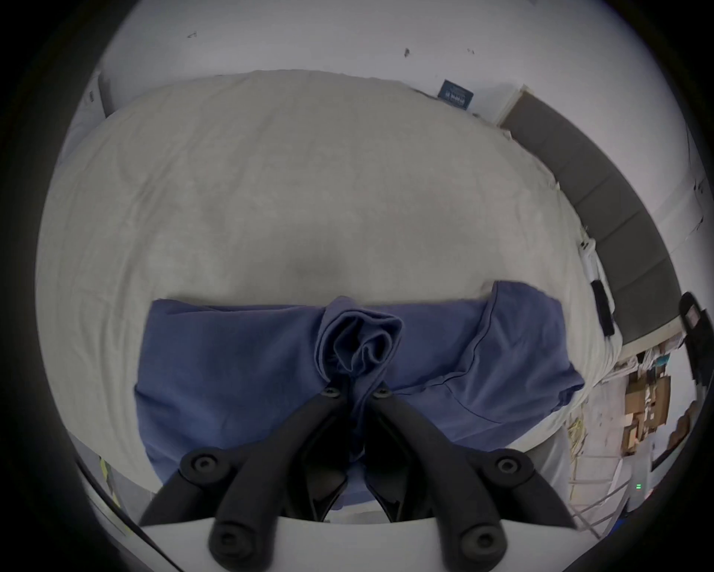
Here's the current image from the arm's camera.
### Nearer to camera: the point at x=363, y=245, or the point at x=243, y=402?
a. the point at x=243, y=402
b. the point at x=363, y=245
a

### I'm trying to tell which is farther from the camera, the point at x=537, y=221 or the point at x=460, y=422.
a. the point at x=460, y=422
b. the point at x=537, y=221
b

### distance from camera to the point at x=427, y=203?
a. 464 millimeters
b. 880 millimeters
c. 129 millimeters
d. 245 millimeters
d

### Estimate how far from the lens the point at x=475, y=376 is.
a. 153 millimeters
b. 460 millimeters
c. 265 millimeters
d. 88 millimeters
a

### Is the point at x=495, y=233 out past 200 millimeters from the camera?
a. Yes
b. No
a

